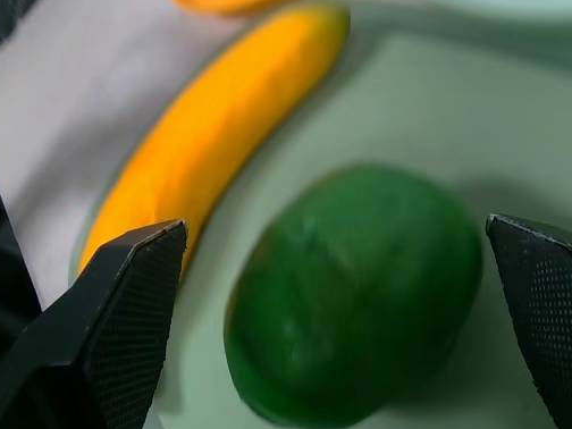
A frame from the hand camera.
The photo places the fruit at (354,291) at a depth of 8.7cm.
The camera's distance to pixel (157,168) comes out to 17.8cm.
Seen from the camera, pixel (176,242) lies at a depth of 9.9cm.
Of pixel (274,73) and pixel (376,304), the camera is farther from pixel (274,73).
